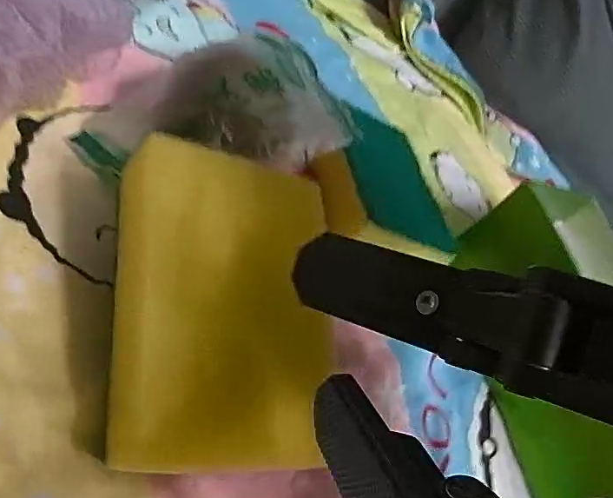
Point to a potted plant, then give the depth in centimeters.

Not in this picture.

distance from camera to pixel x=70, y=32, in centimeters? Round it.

16 cm.

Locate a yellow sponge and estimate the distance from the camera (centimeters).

x=214, y=315, 14 cm

